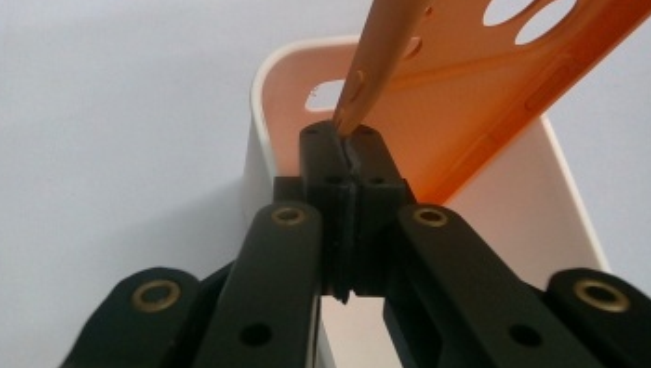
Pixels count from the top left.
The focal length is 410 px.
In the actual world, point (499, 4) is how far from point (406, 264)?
Roughly 27.3 cm in a straight line.
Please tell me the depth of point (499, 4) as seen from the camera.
Maybe 28.5 cm.
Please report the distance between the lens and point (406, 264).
Roughly 7.6 cm from the viewpoint.
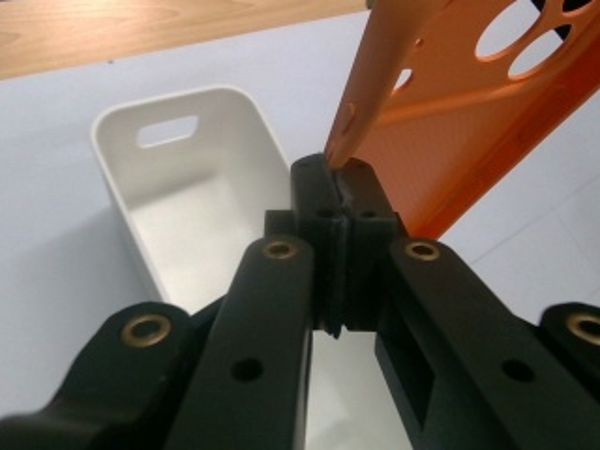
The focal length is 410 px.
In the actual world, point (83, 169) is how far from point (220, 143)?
Roughly 10.2 cm in a straight line.
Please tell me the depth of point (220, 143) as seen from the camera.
Maybe 29.1 cm.
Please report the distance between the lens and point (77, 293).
Roughly 26.2 cm from the viewpoint.
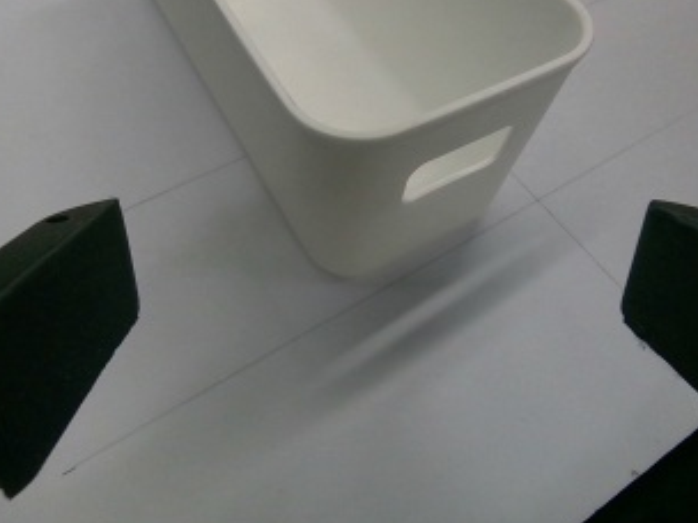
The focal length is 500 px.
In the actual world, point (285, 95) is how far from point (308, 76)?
Roughly 14.5 cm in a straight line.
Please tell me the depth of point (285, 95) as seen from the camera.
Maybe 12.7 cm.
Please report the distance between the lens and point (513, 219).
Roughly 22.5 cm from the viewpoint.
